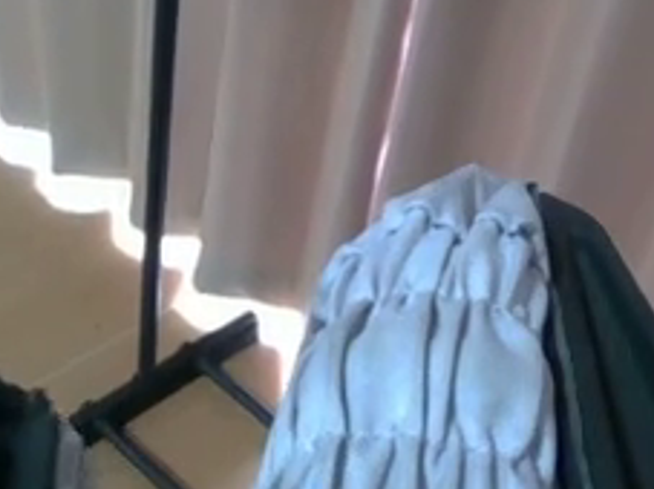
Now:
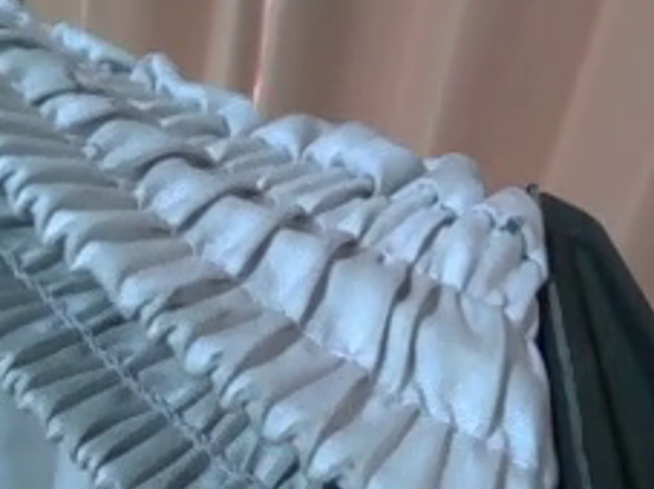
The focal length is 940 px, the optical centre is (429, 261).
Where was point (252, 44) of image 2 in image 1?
out of view
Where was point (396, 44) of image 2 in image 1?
out of view
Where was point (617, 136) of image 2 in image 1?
out of view
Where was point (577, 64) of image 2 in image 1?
out of view
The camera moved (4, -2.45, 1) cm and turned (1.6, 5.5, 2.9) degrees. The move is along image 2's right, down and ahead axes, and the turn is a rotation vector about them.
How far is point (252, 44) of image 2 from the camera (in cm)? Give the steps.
In image 1: out of view, so can't triangulate
Estimated depth ~ 88.5 cm
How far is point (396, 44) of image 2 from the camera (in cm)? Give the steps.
In image 1: out of view, so can't triangulate
Estimated depth ~ 83.2 cm
